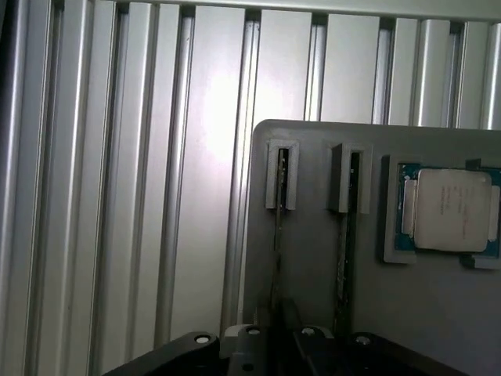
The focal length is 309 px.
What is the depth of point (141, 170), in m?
0.187
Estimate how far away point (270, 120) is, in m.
0.178
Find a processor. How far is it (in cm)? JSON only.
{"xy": [453, 210], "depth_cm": 15.8}
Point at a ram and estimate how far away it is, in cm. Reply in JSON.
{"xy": [280, 212], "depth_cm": 15.7}
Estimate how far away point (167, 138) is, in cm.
18.5
